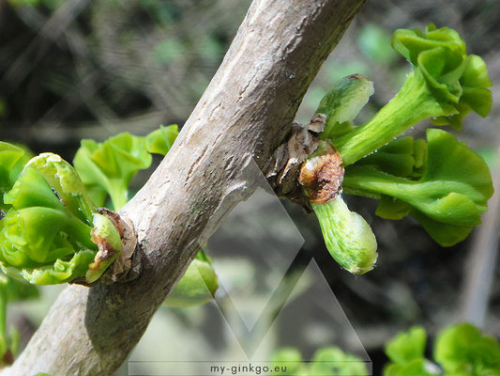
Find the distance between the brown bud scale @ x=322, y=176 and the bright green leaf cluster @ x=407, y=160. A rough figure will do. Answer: 9 millimetres
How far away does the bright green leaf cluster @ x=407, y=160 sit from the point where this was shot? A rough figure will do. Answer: 70 millimetres
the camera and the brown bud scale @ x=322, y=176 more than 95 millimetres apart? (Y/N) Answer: N
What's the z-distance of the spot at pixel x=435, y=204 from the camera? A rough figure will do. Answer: 66 millimetres
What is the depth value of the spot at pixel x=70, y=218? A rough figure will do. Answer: 61 millimetres
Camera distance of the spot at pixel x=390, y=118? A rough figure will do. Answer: 66 millimetres
